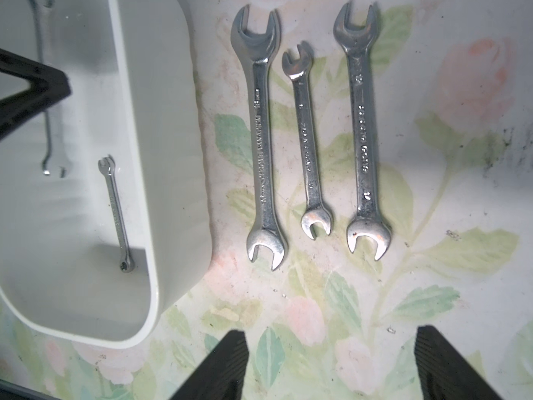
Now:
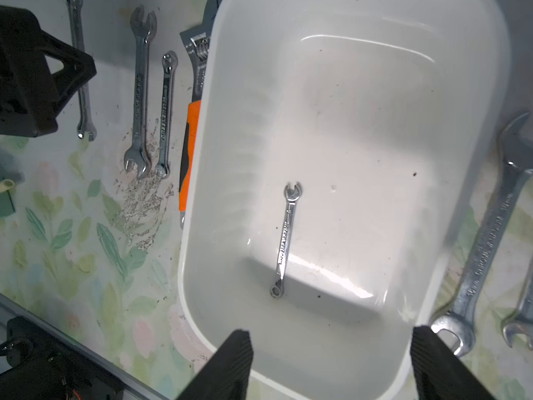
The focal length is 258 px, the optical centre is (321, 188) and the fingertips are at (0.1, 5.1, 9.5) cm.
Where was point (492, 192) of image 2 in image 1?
[248, 95]
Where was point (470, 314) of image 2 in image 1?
[273, 221]
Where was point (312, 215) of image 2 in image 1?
[130, 179]
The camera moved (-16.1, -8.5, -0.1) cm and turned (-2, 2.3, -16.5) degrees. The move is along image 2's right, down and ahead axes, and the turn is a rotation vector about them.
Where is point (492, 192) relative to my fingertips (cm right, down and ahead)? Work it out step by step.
Same point in image 1: (248, 95)
Lens distortion: small
Corrected for the turn = (248, 95) rotated by (2, -2.3, 16.5) degrees = (267, 65)
Disparity in x = 267 - 492 = -225 px
Pixels from centre = 267 - 321 = -54 px
Depth = (focal length × move right - pixels from centre × move ahead) / disparity = (258 × (-16.1) - (-54) × (-0.1)) / (-225) = (-4153.8 - 5.4) / (-225) = -4159.2 / (-225) = 18.5 cm
Right of the camera = (x - centre x) × depth / focal length = (492 - 321) × 18.5 / 258 = 12.3 cm
Down from the camera = (y - centre y) × depth / focal length = (192 - 188) × 18.5 / 258 = 0.3 cm
From the fingertips = (right, down, depth) - fingertips = (12.3, 0.3, 18.5) - (0.1, 5.1, 9.5) = (12.2, -4.8, 9.0) cm
Is that point where the fingertips would close? no
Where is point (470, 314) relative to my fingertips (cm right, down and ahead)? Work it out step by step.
Same point in image 1: (273, 221)
Lens distortion: small
Corrected for the turn = (273, 221) rotated by (2, -2.3, 16.5) degrees = (256, 196)
Disparity in x = 256 - 470 = -214 px
Pixels from centre = 256 - 321 = -65 px
Depth = (focal length × move right - pixels from centre × move ahead) / disparity = (258 × (-16.1) - (-65) × (-0.1)) / (-214) = (-4153.8 - 6.5) / (-214) = -4160.3 / (-214) = 19.4 cm
Right of the camera ≈ 11.2 cm
Down from the camera ≈ 8.9 cm
From the fingertips = (right, down, depth) - fingertips = (11.2, 8.9, 19.4) - (0.1, 5.1, 9.5) = (11.1, 3.8, 9.9) cm
Is that point where the fingertips would close? no
